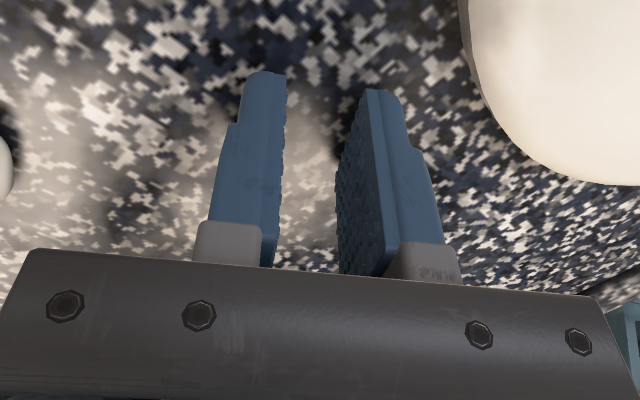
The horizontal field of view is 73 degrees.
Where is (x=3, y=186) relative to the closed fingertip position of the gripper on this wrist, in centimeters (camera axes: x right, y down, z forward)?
(-9.1, 1.6, -0.3)

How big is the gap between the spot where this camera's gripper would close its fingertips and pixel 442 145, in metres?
0.05

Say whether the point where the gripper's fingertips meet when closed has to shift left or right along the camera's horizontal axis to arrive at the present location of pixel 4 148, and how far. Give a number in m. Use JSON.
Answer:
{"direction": "left", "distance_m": 0.084}

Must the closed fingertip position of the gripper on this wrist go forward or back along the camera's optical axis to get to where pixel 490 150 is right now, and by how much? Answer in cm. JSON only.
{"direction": "forward", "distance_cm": 2.2}

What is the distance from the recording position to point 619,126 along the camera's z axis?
130mm

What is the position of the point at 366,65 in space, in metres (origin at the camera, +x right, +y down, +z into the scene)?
(0.013, -0.038, 0.121)

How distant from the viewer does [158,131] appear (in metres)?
0.13

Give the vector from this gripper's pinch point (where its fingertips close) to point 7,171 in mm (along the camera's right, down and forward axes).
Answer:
(-88, 12, -7)

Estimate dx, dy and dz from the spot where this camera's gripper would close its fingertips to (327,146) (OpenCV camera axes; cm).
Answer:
(0.4, 0.3, 1.1)

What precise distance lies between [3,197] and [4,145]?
0.87 inches

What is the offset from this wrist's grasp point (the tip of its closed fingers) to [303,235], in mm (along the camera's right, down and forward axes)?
(-5, 35, 42)

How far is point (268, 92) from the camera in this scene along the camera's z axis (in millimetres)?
106

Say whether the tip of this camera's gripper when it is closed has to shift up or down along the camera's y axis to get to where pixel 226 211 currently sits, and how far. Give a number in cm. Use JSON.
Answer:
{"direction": "down", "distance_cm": 2.3}

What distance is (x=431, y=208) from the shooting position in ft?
0.30

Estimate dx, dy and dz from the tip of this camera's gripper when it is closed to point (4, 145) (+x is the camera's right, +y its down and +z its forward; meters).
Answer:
(-0.084, 0.006, -0.012)

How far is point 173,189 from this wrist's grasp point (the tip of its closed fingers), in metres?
0.05

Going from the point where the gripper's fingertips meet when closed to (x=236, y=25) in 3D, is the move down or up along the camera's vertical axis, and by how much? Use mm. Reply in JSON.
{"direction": "up", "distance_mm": 23}

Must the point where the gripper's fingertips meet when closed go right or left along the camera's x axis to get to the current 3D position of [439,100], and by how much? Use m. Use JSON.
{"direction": "right", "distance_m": 0.039}
